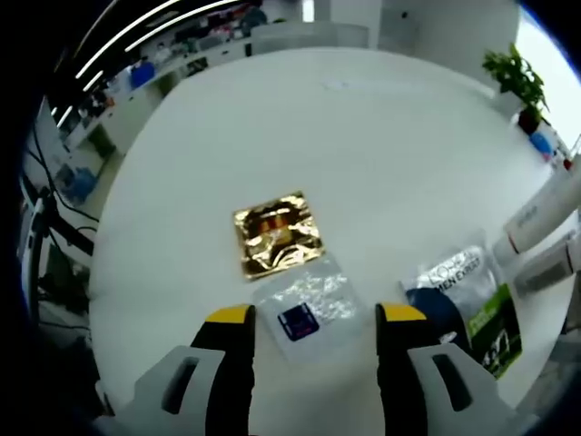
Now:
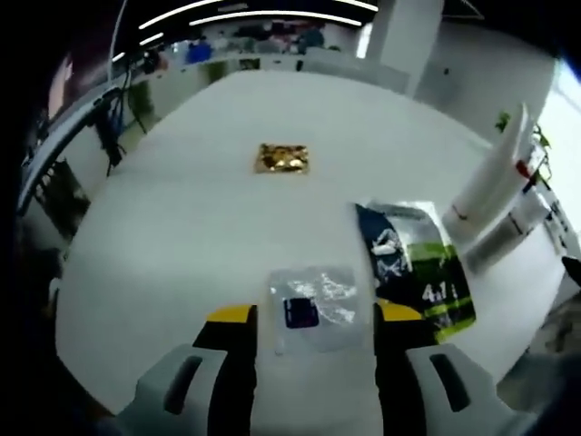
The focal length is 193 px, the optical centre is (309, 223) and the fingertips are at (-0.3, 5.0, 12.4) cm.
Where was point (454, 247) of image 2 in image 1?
[506, 284]
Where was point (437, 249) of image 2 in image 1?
[494, 301]
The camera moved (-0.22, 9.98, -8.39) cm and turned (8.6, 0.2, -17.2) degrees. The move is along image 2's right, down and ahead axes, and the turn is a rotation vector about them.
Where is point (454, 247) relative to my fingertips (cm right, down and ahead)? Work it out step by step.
Same point in image 1: (506, 284)
Lens distortion: too large to triangulate
Depth by eye ≈ 17.3 cm
Right of the camera ≈ 16.5 cm
Down from the camera ≈ 2.7 cm
From the fingertips = (right, down, depth) - fingertips = (16.5, 2.7, 17.3) - (-0.3, 5.0, 12.4) = (16.8, -2.3, 4.9) cm
Between the fingers? no
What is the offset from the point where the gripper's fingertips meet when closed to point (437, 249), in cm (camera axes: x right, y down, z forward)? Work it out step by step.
Same point in image 1: (494, 301)
Lens distortion: too large to triangulate
Depth by eye ≈ 16.9 cm
Right of the camera ≈ 13.4 cm
Down from the camera ≈ 2.7 cm
From the fingertips = (right, down, depth) - fingertips = (13.4, 2.7, 16.9) - (-0.3, 5.0, 12.4) = (13.7, -2.3, 4.5) cm
Between the fingers? no
